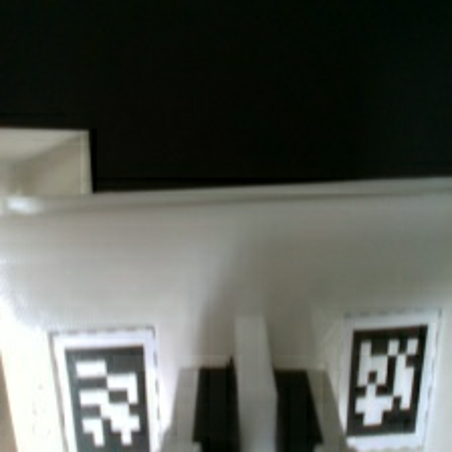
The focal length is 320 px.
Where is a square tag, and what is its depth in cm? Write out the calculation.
Pixel: (107, 380)
Edge pixels: (62, 394), (156, 389)
Apparent size = sqrt((156 - 62)^2 + (394 - 389)^2) = 94 px
True size ≈ 2.5 cm
Depth = focal length * true size / apparent size = 320 * 2.5 / 94 = 8.5 cm
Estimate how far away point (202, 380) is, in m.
0.08
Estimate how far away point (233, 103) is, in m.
0.13
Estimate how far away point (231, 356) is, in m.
0.08
